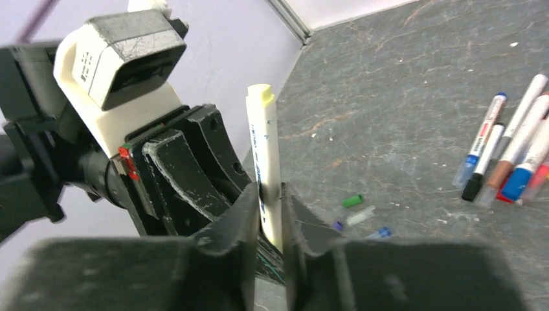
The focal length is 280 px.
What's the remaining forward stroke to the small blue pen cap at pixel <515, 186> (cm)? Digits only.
7.1
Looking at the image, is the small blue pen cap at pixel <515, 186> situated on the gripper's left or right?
right
